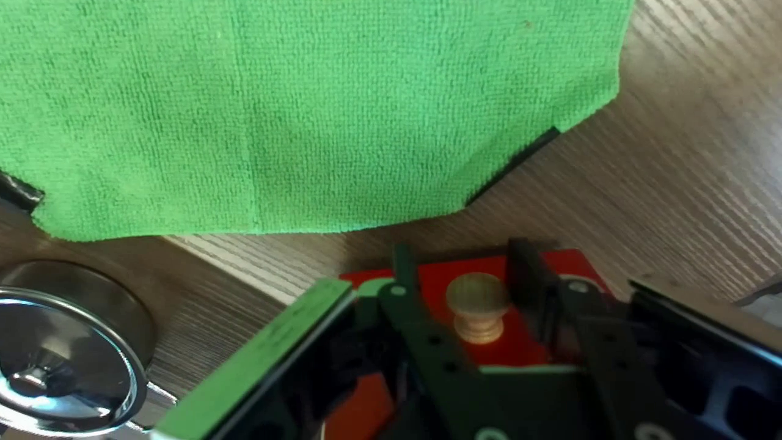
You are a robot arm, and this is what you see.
Tell me if the round wooden knob would slide into a 5 centimeters opening without touching the sides. Answer in JSON. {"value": true}
How far does the round wooden knob lie from the point of view of this shot? (Unit: centimeters) Answer in JSON. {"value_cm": 16.8}
